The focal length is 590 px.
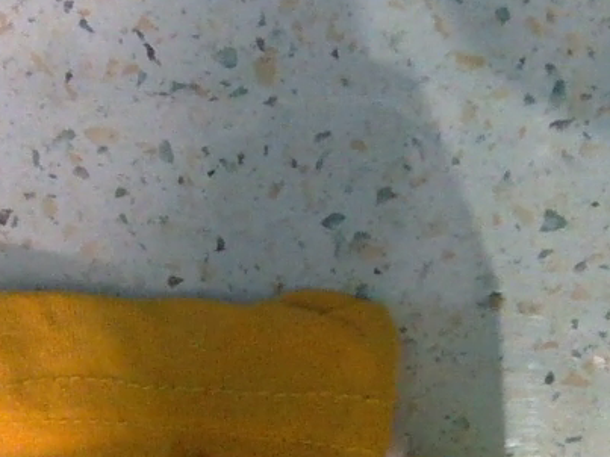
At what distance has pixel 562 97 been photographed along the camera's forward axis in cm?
8.6

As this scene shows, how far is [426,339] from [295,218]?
0.03 metres

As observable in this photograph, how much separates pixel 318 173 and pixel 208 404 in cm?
3.8

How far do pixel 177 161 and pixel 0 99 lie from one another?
0.03 meters

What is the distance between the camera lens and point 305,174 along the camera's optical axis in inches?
3.41

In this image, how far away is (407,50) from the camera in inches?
3.35

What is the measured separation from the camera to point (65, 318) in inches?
3.42

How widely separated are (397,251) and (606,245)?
31 millimetres

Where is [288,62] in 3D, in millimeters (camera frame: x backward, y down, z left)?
(-85, -23, 2)

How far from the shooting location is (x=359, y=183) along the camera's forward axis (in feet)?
0.28

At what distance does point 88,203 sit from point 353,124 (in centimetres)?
4.0

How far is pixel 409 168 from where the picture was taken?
87 millimetres

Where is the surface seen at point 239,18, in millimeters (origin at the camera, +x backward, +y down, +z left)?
(-85, -29, 9)

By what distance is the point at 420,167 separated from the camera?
87 millimetres

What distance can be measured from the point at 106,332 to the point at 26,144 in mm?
30

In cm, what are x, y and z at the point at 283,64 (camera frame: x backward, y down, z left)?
(-8.5, -2.3, 0.3)

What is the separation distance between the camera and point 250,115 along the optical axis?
86 mm

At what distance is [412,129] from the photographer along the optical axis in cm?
8.6
